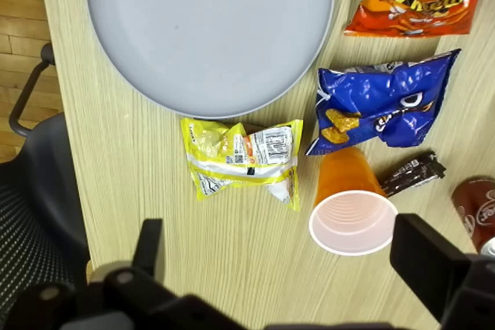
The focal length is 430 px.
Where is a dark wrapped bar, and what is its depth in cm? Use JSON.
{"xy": [413, 172], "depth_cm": 52.2}
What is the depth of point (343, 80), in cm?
44.5
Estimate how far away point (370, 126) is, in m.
0.462
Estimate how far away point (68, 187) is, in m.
1.115
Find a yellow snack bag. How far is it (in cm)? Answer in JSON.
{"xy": [244, 157], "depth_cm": 51.1}
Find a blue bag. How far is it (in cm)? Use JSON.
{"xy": [384, 103], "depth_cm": 44.9}
